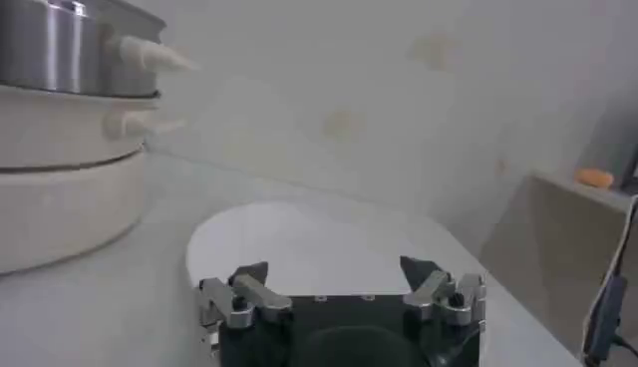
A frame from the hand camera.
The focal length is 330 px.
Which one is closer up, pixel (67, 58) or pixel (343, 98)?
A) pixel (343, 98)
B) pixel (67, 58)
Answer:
B
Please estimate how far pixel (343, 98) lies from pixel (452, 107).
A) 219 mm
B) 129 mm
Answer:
A
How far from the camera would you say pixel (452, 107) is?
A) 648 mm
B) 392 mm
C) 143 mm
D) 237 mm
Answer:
A
